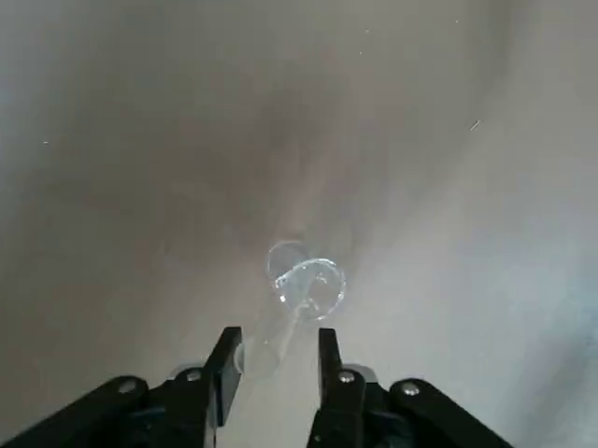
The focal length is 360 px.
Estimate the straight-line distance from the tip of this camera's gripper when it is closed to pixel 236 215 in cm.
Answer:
14.7

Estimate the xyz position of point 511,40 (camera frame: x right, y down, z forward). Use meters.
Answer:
(0.186, -0.167, 0.317)

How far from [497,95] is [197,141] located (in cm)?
26.9

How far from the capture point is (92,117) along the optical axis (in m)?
0.235

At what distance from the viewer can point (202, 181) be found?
0.268 metres

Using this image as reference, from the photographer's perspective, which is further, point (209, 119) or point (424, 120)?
point (424, 120)

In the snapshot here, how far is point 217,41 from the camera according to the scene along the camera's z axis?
246 mm

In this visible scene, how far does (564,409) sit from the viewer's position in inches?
19.49

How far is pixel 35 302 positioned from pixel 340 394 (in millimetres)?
250

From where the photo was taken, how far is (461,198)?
0.346 m

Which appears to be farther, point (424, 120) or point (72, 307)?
point (424, 120)

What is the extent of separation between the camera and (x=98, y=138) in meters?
0.239

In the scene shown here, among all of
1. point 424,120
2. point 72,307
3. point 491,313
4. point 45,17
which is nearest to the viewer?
point 45,17

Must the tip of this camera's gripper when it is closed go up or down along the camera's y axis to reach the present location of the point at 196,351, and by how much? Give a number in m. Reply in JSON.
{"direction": "down", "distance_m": 0.052}

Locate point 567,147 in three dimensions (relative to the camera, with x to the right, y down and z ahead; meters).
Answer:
(0.276, -0.085, 0.371)

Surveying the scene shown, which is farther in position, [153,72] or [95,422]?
[153,72]

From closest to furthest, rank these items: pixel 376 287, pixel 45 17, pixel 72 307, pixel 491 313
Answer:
1. pixel 45 17
2. pixel 72 307
3. pixel 376 287
4. pixel 491 313

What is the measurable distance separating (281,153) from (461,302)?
0.251m

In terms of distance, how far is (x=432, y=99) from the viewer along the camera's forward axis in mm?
309

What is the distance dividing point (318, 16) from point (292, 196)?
5.28 inches

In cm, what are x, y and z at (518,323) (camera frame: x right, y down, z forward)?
(25.4, 11.0, 42.0)

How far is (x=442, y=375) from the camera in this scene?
15.87 inches

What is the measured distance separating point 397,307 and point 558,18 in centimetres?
30.3

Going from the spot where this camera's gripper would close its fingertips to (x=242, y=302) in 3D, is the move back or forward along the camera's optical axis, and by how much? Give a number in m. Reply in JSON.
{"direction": "forward", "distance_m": 0.148}

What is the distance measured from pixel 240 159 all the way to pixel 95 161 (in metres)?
0.098

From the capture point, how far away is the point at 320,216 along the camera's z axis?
305 mm

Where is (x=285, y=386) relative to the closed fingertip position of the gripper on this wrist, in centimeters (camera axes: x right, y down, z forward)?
(-0.6, 9.8, 18.4)
